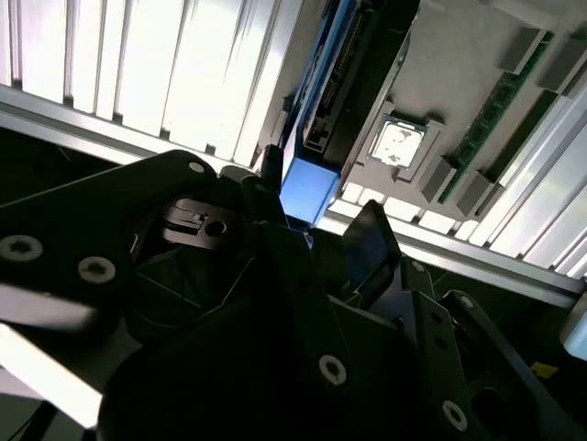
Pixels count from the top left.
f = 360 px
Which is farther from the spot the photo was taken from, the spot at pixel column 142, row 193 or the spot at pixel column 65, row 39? The spot at pixel column 65, row 39 is further.
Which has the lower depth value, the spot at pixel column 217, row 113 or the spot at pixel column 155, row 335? The spot at pixel column 155, row 335, it seems.
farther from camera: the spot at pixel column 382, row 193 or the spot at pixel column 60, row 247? It would be the spot at pixel column 382, row 193.
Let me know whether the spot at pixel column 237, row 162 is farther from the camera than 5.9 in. Yes
